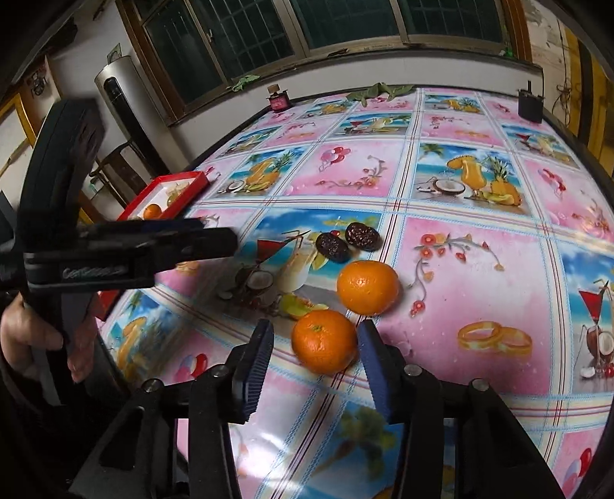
Along the camera's viewing axis, the point at (146, 311) is 22.0 cm out.
Measured from the camera, the point at (467, 103) sits behind the point at (427, 363) by 23.7 cm.
Of the point at (269, 441) and the point at (469, 298), the one sitting further away is the point at (469, 298).
The point at (353, 308) lies at roughly 13.5 cm from the camera.
